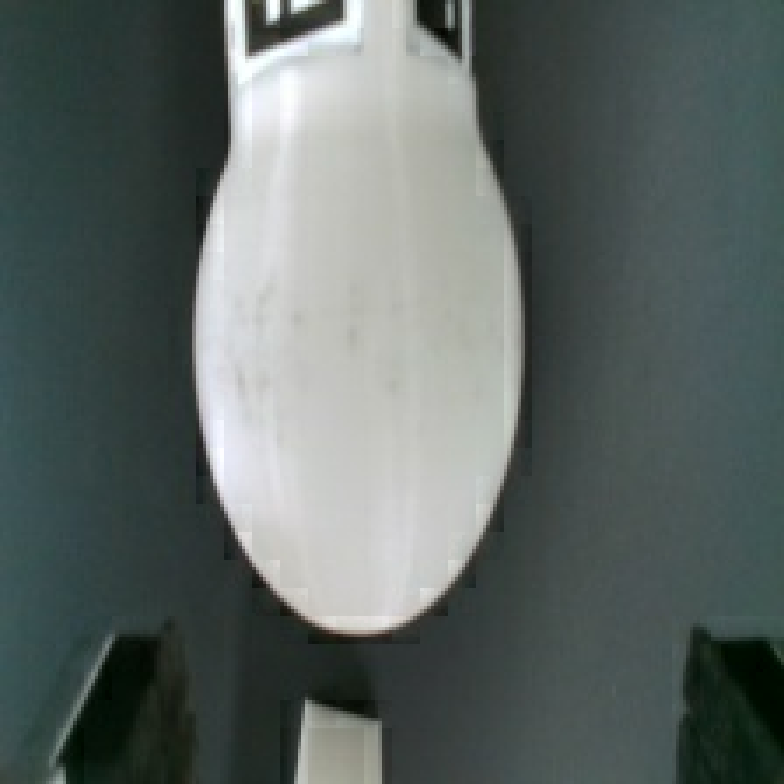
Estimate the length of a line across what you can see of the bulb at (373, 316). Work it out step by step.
Real span ≈ 5.5 cm
Endpoints: (197, 316), (519, 316)
Span in the image = 519 - 197 = 322 px
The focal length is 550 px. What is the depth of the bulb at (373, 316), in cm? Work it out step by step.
Distance = focal length * real span / span in the image = 550 * 5.5 / 322 = 9.4 cm
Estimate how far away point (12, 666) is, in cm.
14.2
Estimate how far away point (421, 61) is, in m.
0.094
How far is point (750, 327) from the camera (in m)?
0.143
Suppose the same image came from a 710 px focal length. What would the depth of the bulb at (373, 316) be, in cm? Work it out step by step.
Distance = focal length * real span / span in the image = 710 * 5.5 / 322 = 12.1 cm
